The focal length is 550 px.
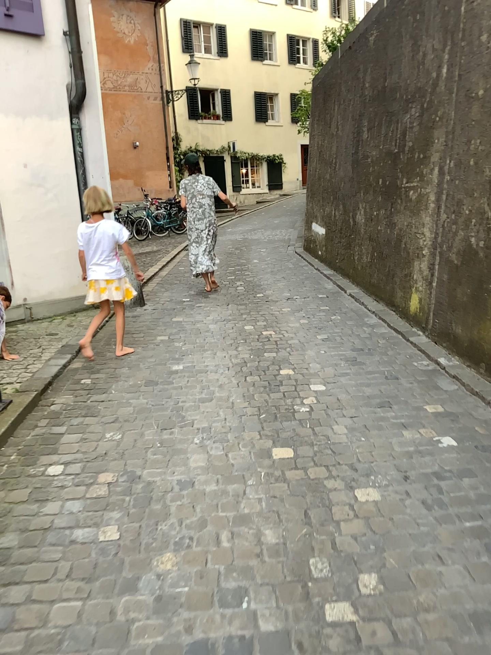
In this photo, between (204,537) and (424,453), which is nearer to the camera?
(204,537)

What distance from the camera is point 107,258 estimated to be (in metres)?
4.09

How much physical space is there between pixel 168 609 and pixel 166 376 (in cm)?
212

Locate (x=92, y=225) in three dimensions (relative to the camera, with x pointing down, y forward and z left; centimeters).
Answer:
(-74, 405, 115)

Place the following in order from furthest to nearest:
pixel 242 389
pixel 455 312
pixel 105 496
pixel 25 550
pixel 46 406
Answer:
pixel 455 312
pixel 242 389
pixel 46 406
pixel 105 496
pixel 25 550

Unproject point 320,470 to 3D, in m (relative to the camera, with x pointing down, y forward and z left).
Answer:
(0.69, 2.59, -0.35)

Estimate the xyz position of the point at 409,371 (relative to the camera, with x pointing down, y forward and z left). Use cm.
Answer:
(32, 383, -114)

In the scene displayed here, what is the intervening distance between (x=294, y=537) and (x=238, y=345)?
2.40 meters

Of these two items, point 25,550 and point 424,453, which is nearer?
point 25,550

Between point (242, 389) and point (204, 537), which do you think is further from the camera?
point (242, 389)

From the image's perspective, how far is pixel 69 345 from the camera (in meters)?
4.41

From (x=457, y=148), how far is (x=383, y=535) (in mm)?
2953

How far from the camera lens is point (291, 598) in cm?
184

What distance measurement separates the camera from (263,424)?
3076 millimetres

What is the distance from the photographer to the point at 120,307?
165 inches

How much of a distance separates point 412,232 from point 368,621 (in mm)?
3650

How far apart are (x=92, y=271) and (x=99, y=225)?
35cm

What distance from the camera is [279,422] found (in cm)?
310

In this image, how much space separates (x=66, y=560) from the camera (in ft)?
6.74

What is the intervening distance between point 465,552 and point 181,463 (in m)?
1.32

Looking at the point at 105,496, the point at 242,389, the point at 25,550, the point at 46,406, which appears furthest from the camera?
the point at 242,389

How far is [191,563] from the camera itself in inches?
79.5

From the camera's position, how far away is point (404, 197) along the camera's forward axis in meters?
4.92
